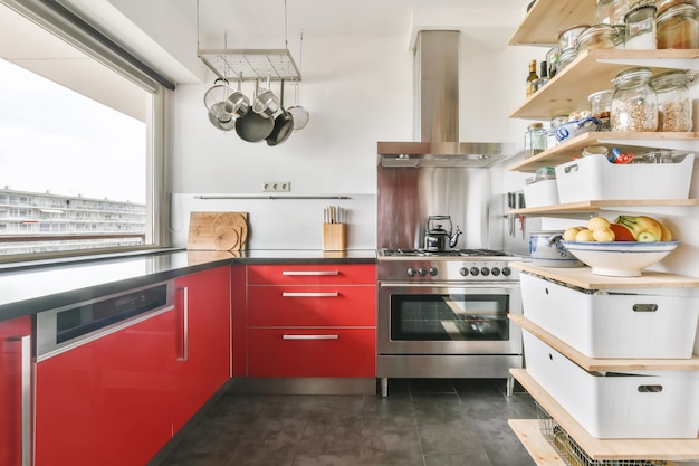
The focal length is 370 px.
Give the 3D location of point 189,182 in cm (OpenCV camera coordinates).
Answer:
(-130, -41, 300)

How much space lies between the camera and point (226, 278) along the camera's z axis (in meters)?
2.25

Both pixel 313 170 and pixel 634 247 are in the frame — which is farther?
pixel 313 170

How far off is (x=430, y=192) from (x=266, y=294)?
148 cm

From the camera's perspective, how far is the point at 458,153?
97.8 inches

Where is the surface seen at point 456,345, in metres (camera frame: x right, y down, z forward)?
(0.68, 0.71, 2.34)

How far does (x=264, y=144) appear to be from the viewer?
2975 millimetres

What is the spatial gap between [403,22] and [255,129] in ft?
4.45

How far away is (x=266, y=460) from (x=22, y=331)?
3.85 feet

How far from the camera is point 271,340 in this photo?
2.31m

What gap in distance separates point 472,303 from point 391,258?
1.95ft

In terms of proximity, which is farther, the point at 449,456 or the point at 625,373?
the point at 449,456

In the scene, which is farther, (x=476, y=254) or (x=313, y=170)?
(x=313, y=170)

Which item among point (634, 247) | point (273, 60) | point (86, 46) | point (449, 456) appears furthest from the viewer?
point (273, 60)

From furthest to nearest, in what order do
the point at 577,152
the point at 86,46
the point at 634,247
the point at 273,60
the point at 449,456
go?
the point at 273,60 → the point at 86,46 → the point at 449,456 → the point at 577,152 → the point at 634,247

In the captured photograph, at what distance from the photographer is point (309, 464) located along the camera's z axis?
5.43ft

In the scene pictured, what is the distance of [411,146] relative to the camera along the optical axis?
249 centimetres

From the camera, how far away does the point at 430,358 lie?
2336 millimetres

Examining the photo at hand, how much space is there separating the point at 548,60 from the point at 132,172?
8.54ft

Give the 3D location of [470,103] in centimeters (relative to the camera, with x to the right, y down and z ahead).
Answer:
(97, -104, 296)

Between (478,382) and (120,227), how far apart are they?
8.65ft

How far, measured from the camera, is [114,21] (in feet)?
6.70

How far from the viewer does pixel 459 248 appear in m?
2.90
